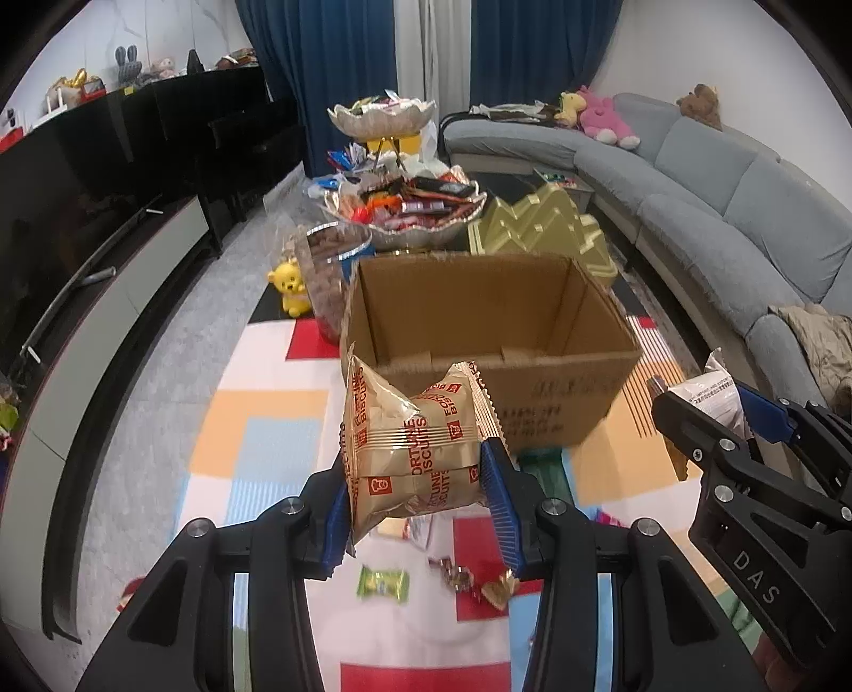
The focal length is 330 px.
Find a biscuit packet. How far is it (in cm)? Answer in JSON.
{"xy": [409, 452], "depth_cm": 9.3}
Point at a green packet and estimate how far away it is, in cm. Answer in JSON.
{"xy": [386, 582], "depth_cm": 23.8}
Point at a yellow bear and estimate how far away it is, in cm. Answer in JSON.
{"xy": [285, 277], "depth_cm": 44.3}
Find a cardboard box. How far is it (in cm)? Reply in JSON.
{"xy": [548, 339], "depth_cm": 39.7}
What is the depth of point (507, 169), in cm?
160.1
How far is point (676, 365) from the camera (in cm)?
39.9
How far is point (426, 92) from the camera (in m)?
1.810
